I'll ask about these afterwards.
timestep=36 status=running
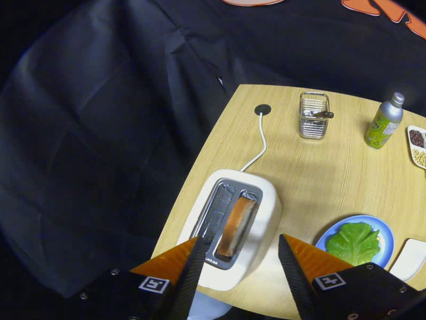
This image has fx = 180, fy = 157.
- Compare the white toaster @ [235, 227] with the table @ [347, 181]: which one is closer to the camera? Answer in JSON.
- {"result": "white toaster"}
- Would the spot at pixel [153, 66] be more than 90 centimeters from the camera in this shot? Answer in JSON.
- {"result": false}
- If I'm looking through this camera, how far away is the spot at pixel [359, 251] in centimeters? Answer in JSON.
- {"result_cm": 20.4}
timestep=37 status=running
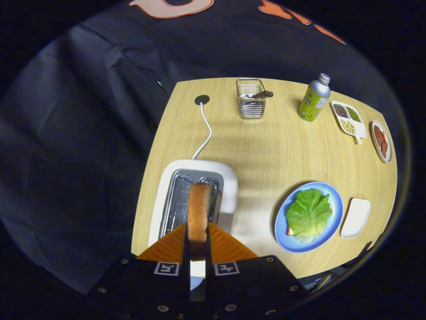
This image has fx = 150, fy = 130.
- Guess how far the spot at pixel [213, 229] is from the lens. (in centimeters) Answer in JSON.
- {"result_cm": 12.1}
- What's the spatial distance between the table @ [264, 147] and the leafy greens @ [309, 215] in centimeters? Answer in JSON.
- {"result_cm": 23.2}
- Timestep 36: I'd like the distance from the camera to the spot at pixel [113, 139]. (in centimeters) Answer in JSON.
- {"result_cm": 59.0}
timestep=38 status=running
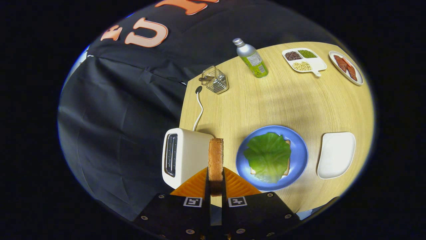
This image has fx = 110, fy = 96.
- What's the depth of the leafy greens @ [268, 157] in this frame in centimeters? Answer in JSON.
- {"result_cm": 24.4}
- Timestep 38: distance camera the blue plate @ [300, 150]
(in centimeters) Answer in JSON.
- {"result_cm": 20.5}
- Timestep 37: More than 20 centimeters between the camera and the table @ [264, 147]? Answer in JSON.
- {"result": true}
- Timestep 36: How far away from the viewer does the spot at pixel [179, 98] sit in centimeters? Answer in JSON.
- {"result_cm": 81.3}
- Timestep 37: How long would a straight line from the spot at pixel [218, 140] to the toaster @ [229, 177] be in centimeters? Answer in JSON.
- {"result_cm": 23.1}
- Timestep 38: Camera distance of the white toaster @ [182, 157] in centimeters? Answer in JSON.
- {"result_cm": 26.9}
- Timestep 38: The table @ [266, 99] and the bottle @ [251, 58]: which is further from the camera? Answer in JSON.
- {"result": "table"}
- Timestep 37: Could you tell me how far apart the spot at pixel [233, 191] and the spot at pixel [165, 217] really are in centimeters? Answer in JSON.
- {"result_cm": 11.7}
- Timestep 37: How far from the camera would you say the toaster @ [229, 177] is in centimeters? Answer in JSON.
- {"result_cm": 20.7}
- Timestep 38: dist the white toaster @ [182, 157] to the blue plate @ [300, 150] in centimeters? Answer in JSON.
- {"result_cm": 31.1}
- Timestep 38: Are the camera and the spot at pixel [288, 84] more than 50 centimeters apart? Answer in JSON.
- {"result": false}
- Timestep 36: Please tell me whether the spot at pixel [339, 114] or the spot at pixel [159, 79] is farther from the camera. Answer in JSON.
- {"result": "spot at pixel [159, 79]"}
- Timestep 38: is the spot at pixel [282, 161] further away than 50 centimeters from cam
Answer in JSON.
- {"result": false}
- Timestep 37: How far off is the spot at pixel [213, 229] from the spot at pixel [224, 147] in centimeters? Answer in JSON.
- {"result_cm": 30.9}
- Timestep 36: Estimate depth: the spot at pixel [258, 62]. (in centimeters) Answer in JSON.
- {"result_cm": 70.7}
